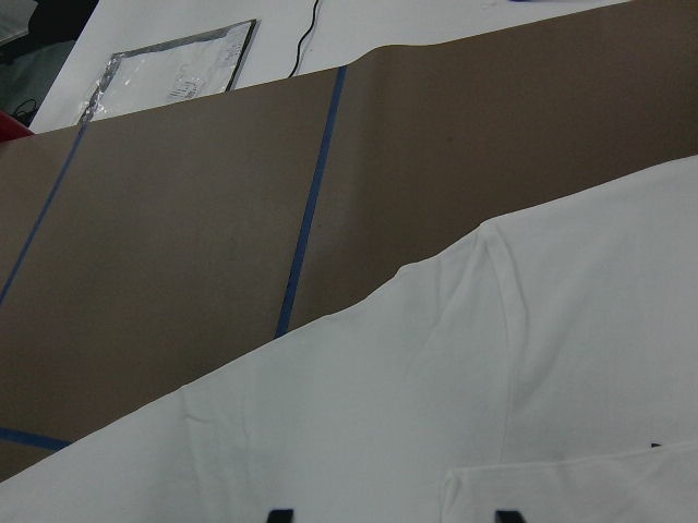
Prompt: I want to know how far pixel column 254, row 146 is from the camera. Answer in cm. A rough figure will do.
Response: 52 cm

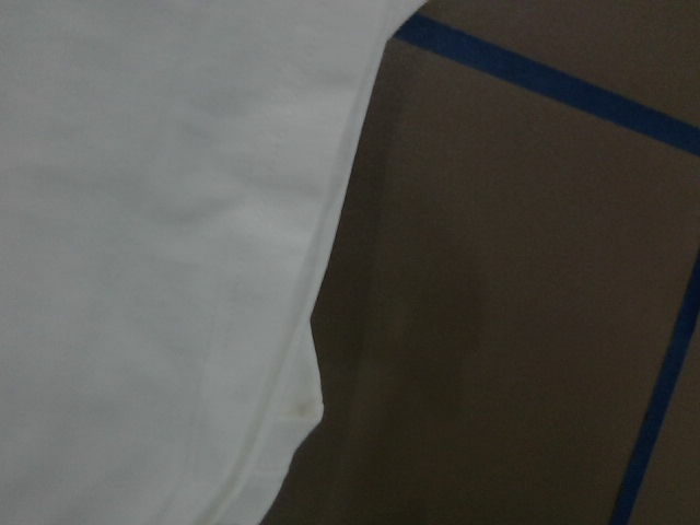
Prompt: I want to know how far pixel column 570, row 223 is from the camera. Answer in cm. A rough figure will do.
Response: 19 cm

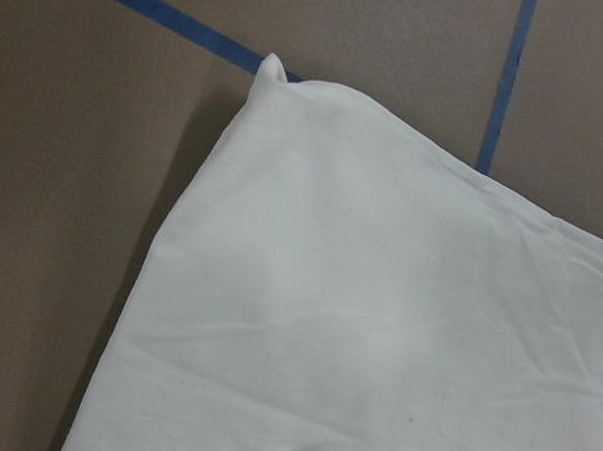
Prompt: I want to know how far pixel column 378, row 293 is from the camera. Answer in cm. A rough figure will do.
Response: 30 cm

